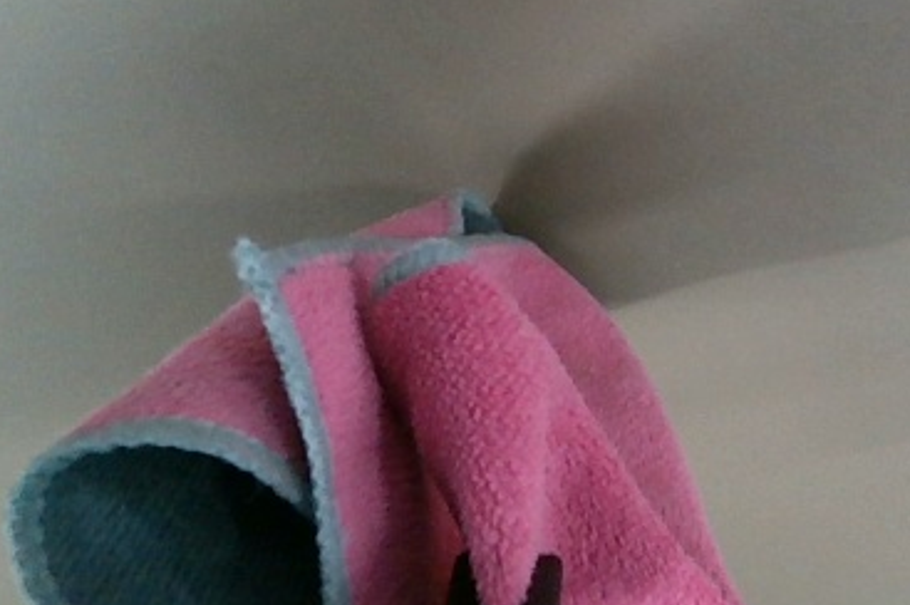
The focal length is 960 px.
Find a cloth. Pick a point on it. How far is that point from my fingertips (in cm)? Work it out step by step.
Where the fingertips would meet: at (510, 601), depth: about 16.4 cm
Cloth: at (415, 395), depth: about 15.6 cm
Ahead = object depth - fingertip depth = 15.6 - 16.4 = -0.8 cm
Right of the fingertips: about -1.5 cm
Down from the fingertips: about -3.6 cm
Total distance = sqrt(ahead^2 + right^2 + down^2) = sqrt((-0.8)^2 + (-1.5)^2 + (-3.6)^2) = 4.0 cm
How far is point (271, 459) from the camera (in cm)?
14.5
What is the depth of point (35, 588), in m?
0.149
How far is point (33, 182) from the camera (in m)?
0.300
